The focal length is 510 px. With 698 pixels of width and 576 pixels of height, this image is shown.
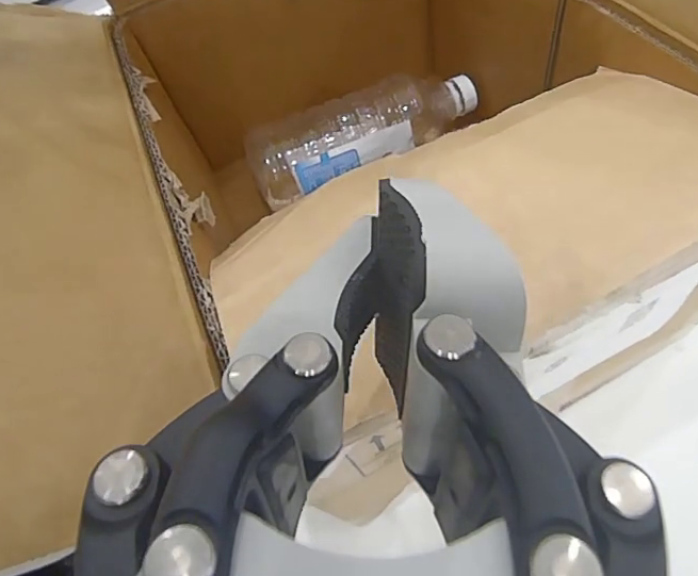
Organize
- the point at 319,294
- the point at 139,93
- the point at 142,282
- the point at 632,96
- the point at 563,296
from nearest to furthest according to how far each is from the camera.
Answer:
the point at 319,294 → the point at 563,296 → the point at 142,282 → the point at 632,96 → the point at 139,93

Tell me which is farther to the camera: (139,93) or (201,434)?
(139,93)

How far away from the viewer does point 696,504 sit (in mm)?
269

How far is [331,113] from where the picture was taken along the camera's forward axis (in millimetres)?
396

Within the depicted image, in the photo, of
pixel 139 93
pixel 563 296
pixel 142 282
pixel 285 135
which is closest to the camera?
pixel 563 296

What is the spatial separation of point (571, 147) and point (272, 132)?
25.6 cm

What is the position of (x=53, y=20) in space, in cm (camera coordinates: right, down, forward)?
(-18.5, -16.3, 30.2)

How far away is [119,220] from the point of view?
0.21 m

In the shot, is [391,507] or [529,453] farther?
[391,507]

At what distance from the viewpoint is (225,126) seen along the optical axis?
39.6cm

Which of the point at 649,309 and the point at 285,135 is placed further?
the point at 285,135

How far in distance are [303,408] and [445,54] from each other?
1.314 feet

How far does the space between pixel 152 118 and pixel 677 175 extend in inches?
9.83

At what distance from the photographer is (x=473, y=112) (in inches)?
16.52

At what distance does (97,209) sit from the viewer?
214 millimetres

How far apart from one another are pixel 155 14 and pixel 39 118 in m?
0.12

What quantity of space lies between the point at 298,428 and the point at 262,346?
1.7 centimetres

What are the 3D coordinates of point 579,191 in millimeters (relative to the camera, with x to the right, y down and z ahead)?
(87, -36, 190)

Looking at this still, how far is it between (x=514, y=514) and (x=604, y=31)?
0.904ft

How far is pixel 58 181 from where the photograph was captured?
0.22 metres

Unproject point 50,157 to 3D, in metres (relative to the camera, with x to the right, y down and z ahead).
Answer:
(-0.136, -0.058, 0.229)

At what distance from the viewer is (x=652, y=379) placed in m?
0.30

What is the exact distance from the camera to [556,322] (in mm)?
161
